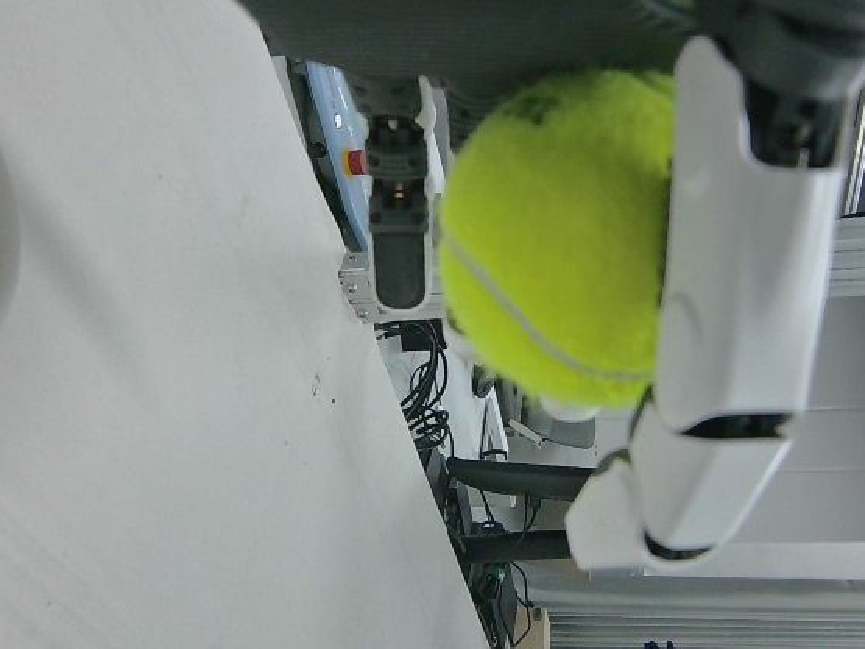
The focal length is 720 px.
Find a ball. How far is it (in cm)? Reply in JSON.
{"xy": [563, 234], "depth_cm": 10.1}
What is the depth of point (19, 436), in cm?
30.9
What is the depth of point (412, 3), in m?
0.083
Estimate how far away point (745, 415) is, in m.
0.089
